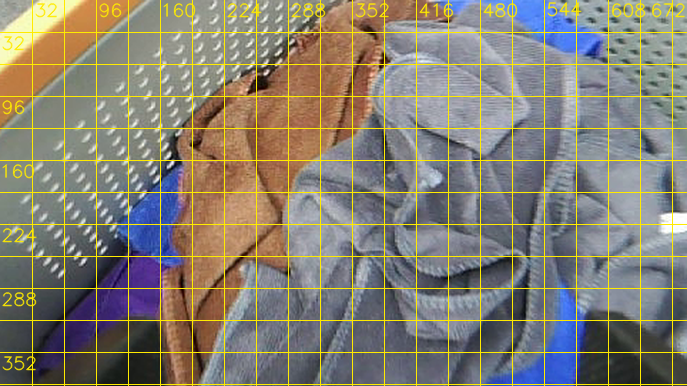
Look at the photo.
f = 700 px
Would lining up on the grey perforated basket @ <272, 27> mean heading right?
no
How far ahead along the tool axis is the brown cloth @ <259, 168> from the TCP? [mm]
approximately 213 millimetres
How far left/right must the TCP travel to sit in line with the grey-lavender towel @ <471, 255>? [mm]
right: 49 millimetres
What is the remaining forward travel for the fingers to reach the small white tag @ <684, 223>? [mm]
approximately 228 millimetres
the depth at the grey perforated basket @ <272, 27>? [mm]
approximately 350 millimetres
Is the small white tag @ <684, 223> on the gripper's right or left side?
right
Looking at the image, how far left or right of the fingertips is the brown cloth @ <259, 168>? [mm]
left: 49 millimetres
